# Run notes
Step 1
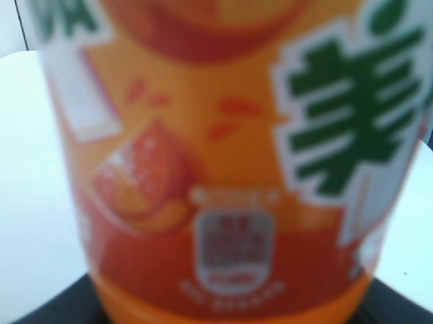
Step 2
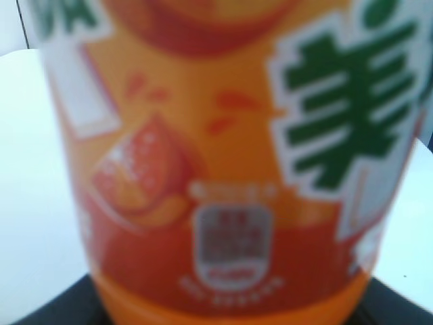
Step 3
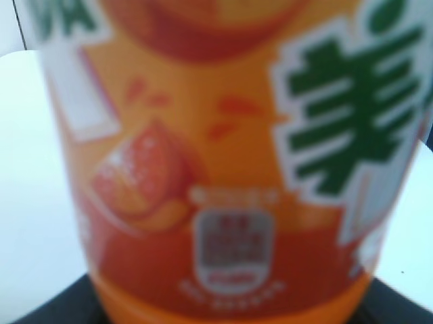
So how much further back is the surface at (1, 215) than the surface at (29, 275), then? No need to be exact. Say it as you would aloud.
three centimetres
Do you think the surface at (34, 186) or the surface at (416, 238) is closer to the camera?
the surface at (416, 238)
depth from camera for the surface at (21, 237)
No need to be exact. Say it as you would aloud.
twenty centimetres
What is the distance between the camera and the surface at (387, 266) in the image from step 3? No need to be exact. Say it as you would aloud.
eighteen centimetres
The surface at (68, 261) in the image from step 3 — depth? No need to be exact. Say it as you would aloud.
nineteen centimetres
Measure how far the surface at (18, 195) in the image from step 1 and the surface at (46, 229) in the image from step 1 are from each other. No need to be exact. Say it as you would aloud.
four centimetres
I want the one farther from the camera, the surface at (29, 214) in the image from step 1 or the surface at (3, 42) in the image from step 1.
the surface at (3, 42) in the image from step 1
